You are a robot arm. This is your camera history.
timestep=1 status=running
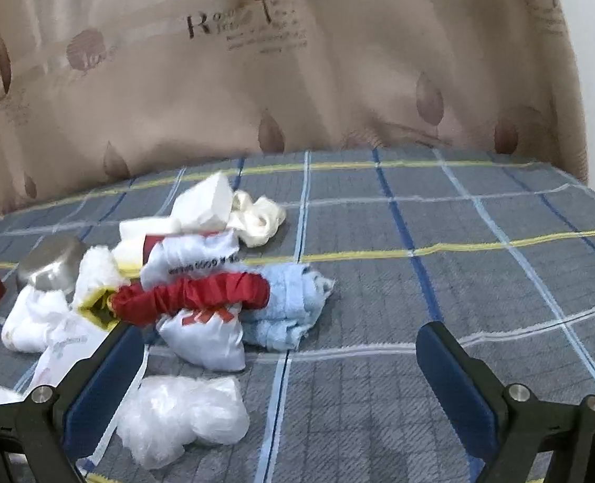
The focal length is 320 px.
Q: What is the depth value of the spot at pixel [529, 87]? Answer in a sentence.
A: From where the picture was taken, the spot at pixel [529, 87] is about 41.5 cm away.
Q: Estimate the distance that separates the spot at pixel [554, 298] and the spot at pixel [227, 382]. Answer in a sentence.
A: The actual distance between the spot at pixel [554, 298] and the spot at pixel [227, 382] is close to 24.7 cm.
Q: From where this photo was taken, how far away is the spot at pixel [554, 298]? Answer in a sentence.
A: Measured from the camera, the spot at pixel [554, 298] is 19.7 cm away.
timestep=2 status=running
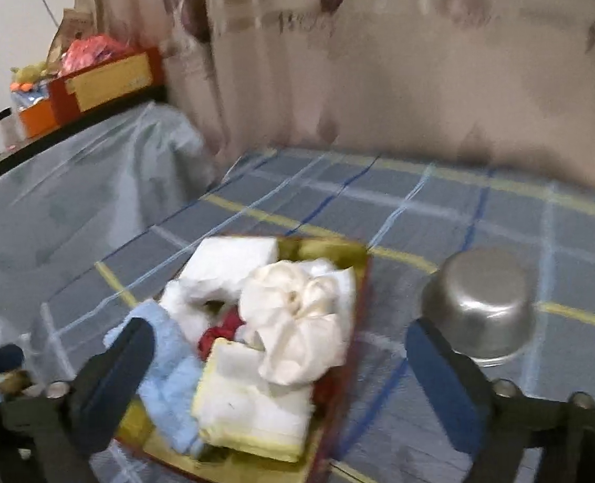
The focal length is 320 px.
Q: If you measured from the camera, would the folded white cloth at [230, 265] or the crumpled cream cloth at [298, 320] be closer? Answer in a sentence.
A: Comparing the folded white cloth at [230, 265] with the crumpled cream cloth at [298, 320], the nearer to the camera is the crumpled cream cloth.
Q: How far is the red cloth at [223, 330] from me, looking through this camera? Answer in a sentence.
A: The red cloth at [223, 330] sits 23.9 cm from the camera.
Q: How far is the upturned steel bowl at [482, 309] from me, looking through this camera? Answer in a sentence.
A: Seen from the camera, the upturned steel bowl at [482, 309] lies at a depth of 22.6 cm.
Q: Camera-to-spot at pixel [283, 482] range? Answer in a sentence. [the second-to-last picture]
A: The depth of the spot at pixel [283, 482] is 12.6 cm.
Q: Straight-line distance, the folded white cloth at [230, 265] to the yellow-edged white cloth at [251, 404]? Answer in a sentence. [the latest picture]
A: The real-world distance between the folded white cloth at [230, 265] and the yellow-edged white cloth at [251, 404] is approximately 11.7 cm.
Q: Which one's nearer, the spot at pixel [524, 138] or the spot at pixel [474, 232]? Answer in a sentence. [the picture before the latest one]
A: For the spot at pixel [524, 138] versus the spot at pixel [474, 232], closer to the camera is the spot at pixel [474, 232].
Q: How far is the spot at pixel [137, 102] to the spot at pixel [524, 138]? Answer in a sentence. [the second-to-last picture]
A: A straight line from the spot at pixel [137, 102] to the spot at pixel [524, 138] would be 69.4 cm long.
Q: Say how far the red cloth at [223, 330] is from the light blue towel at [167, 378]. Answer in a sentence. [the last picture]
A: A straight line from the red cloth at [223, 330] to the light blue towel at [167, 378] would be 5.8 cm long.
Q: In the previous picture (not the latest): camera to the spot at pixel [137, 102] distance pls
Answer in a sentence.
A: From the look of it, the spot at pixel [137, 102] is 46.1 cm from the camera.
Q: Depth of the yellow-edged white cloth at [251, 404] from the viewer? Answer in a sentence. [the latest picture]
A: The distance from the camera to the yellow-edged white cloth at [251, 404] comes out to 18.0 cm.
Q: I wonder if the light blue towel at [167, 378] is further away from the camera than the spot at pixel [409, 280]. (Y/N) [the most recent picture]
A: N
